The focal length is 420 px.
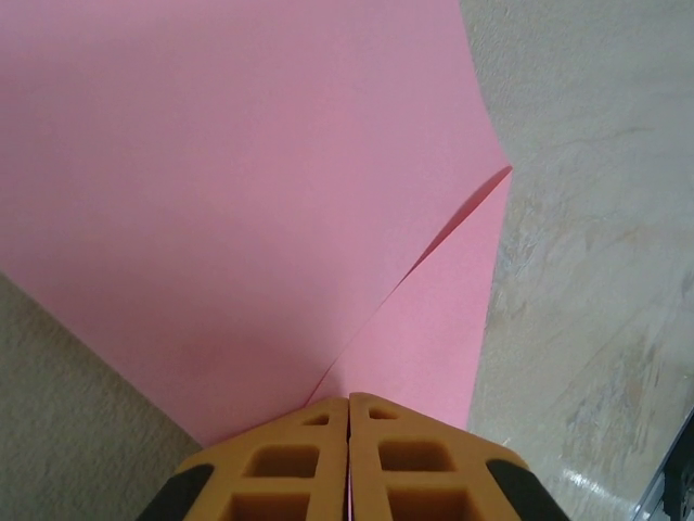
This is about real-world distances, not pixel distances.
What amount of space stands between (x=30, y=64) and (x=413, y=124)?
2.76 inches

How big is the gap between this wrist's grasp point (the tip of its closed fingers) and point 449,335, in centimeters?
3.9

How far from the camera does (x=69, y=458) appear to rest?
0.065m

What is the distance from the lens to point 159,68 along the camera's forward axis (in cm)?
6.3

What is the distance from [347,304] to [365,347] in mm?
13

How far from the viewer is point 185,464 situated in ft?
0.212

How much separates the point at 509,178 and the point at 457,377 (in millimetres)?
60

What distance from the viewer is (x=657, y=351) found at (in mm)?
239

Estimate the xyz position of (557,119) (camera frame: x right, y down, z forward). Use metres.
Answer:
(0.069, -0.044, 0.134)

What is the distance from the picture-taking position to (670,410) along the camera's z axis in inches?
10.93

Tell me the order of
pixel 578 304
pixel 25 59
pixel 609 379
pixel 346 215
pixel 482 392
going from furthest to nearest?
1. pixel 609 379
2. pixel 578 304
3. pixel 482 392
4. pixel 346 215
5. pixel 25 59

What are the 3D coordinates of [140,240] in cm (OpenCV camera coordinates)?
(-3.1, -0.3, 6.5)

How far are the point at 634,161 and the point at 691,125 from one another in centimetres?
6.6

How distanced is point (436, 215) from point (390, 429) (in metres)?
0.053

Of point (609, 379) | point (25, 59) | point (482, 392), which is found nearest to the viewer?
point (25, 59)

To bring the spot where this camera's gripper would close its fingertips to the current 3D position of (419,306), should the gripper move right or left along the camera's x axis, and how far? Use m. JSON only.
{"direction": "right", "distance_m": 0.018}

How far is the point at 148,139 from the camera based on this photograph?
6.4 centimetres

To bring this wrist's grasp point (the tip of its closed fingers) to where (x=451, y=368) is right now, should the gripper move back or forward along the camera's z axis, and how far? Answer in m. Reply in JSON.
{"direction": "forward", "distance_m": 0.027}

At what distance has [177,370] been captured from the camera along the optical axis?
2.84 inches

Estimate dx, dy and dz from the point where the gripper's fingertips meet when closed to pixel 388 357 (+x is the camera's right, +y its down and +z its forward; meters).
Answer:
(0.010, -0.010, 0.009)

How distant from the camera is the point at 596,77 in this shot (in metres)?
0.144

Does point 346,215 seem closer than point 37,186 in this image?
No

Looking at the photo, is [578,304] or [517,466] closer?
[517,466]

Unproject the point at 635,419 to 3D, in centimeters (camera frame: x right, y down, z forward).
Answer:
(16.6, 9.1, 23.7)

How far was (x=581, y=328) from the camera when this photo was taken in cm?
17.2

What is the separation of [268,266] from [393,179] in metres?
0.035

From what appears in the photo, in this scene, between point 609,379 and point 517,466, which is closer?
point 517,466
